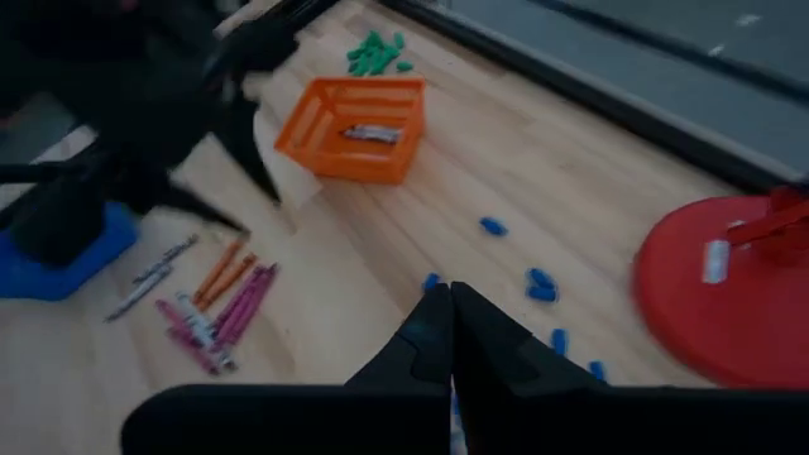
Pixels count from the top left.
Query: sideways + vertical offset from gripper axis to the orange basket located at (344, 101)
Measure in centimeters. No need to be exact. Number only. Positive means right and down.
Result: -9, -3
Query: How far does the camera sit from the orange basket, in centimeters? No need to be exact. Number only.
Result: 50
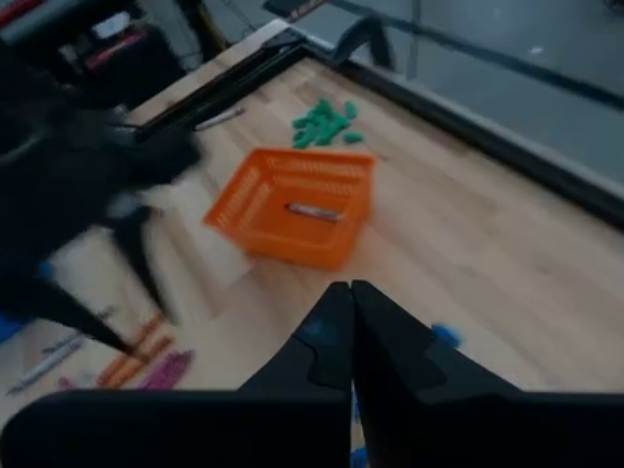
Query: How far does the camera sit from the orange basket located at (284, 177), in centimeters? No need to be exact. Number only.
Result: 50
